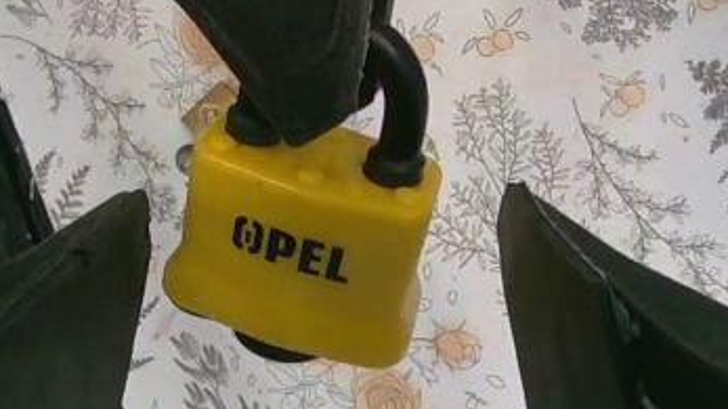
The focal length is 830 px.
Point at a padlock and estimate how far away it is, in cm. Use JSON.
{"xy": [301, 246], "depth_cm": 14.2}
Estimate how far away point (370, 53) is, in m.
0.138
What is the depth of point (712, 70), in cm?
35.3
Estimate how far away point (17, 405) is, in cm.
8.8
